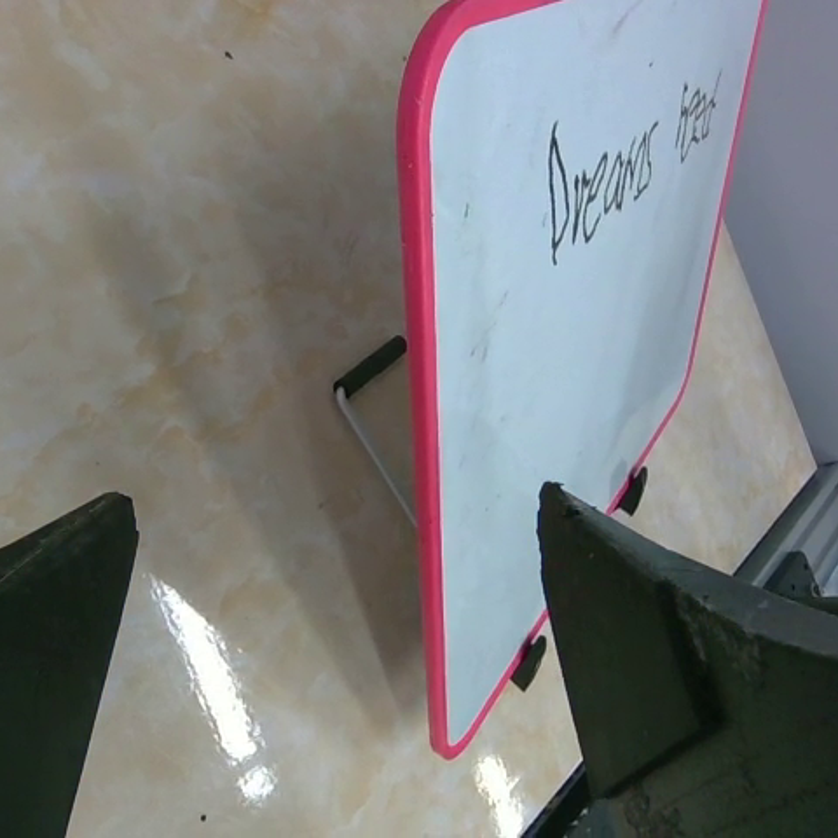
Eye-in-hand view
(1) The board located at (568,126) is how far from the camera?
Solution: 7.8 in.
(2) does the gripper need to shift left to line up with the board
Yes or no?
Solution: No.
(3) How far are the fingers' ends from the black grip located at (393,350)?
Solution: 8.5 in.
